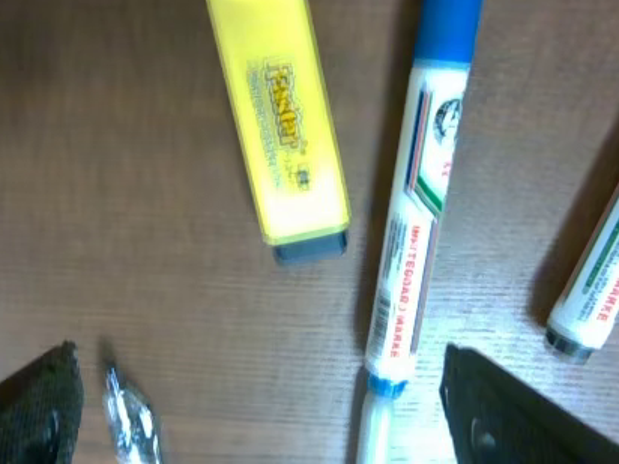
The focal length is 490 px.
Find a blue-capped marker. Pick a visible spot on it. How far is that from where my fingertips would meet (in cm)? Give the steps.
Where the fingertips would meet: pixel (265, 370), depth: about 9.5 cm
Blue-capped marker: pixel (431, 126), depth: about 13.0 cm
Ahead = object depth - fingertip depth = 13.0 - 9.5 = 3.5 cm
Right of the fingertips: about 4.5 cm
Down from the fingertips: about -5.2 cm
Straight-line distance = sqrt(ahead^2 + right^2 + down^2) = sqrt(3.5^2 + 4.5^2 + (-5.2)^2) = 7.7 cm
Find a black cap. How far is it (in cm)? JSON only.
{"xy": [568, 350], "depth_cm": 14.9}
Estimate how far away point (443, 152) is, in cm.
13.2
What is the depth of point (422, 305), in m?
0.146
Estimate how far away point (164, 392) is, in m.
0.170
